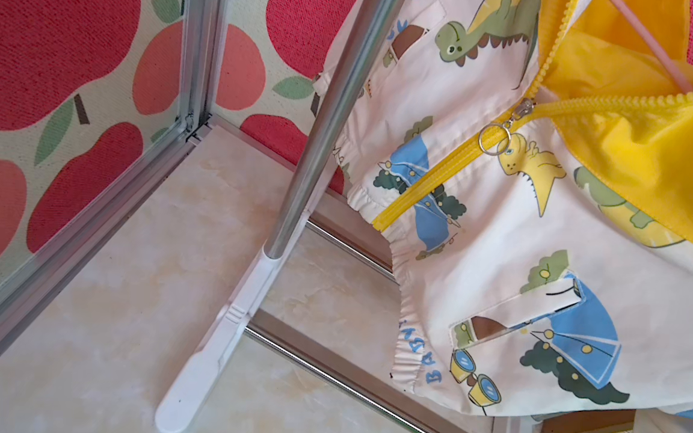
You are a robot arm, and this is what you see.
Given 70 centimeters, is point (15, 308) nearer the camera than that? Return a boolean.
True

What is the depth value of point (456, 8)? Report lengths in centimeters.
29.9 centimeters

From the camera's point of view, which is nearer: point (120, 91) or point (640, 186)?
Point (640, 186)

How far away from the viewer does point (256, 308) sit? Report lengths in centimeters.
44.3 centimeters

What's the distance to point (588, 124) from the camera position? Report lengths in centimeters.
19.8 centimeters

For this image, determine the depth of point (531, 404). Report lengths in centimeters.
24.4 centimeters

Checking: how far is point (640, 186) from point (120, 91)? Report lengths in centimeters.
48.3 centimeters

